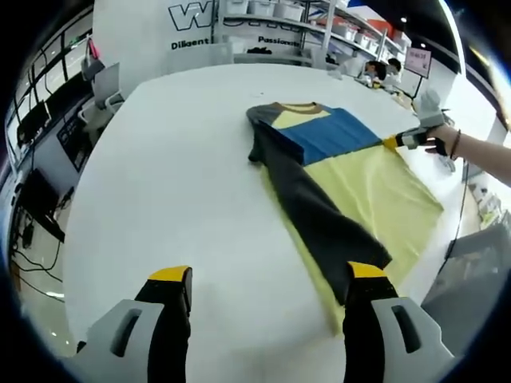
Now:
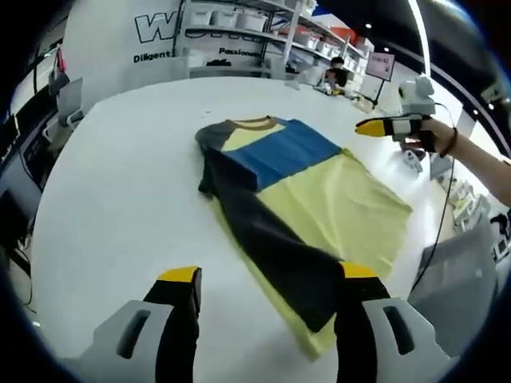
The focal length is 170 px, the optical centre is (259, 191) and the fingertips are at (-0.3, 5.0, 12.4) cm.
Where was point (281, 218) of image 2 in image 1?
[324, 192]
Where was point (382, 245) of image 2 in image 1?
[412, 234]
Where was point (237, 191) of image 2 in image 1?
[285, 162]
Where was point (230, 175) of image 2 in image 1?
[279, 148]
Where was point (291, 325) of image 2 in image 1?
[321, 295]
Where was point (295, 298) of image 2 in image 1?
[329, 268]
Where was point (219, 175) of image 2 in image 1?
[268, 147]
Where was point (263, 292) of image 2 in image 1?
[301, 259]
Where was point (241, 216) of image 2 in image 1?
[287, 185]
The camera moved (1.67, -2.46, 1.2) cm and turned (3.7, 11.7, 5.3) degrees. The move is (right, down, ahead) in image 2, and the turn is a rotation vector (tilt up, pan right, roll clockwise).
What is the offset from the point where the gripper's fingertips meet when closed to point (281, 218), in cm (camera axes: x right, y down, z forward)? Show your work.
Match in image 1: (324, 192)
Lens distortion: small
Without the rotation = (324, 192) rotated by (-3.7, -11.7, -5.3) degrees = (287, 199)
Disparity in y = 199 - 218 = -19 px
Pixels from centre = 199 - 191 = 8 px
Depth = (focal length * move down - pixels from centre * move ahead) / disparity = (170 * (-2.46) - 8 * 1.2) / (-19) = (-418.2 - 9.6) / (-19) = -427.8 / (-19) = 22.5 cm
Right of the camera ≈ 3.0 cm
Down from the camera ≈ 3.7 cm
Offset = (right, down, depth) - fingertips = (3.0, 3.7, 22.5) - (-0.3, 5.0, 12.4) = (3.3, -1.3, 10.1) cm
Between the fingers? no
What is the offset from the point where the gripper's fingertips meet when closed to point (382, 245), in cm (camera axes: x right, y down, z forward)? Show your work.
Match in image 1: (412, 234)
Lens distortion: too large to triangulate
Depth by eye ≈ 20.4 cm
Right of the camera ≈ 19.1 cm
Down from the camera ≈ 8.4 cm
Offset = (right, down, depth) - fingertips = (19.1, 8.4, 20.4) - (-0.3, 5.0, 12.4) = (19.4, 3.4, 8.0) cm
Between the fingers? no
